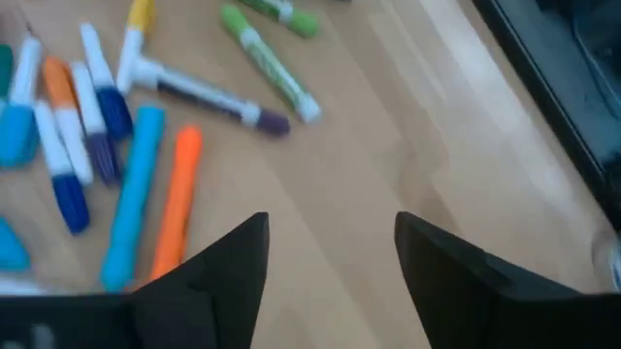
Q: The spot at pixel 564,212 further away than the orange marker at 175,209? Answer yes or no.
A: yes
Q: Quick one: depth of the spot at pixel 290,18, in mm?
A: approx. 293 mm
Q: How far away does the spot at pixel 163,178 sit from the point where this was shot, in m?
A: approx. 0.229 m
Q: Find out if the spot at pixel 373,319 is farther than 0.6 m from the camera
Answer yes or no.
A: no
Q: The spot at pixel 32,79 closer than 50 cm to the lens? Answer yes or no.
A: yes
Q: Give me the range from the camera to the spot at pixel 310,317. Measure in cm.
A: approx. 24.5 cm
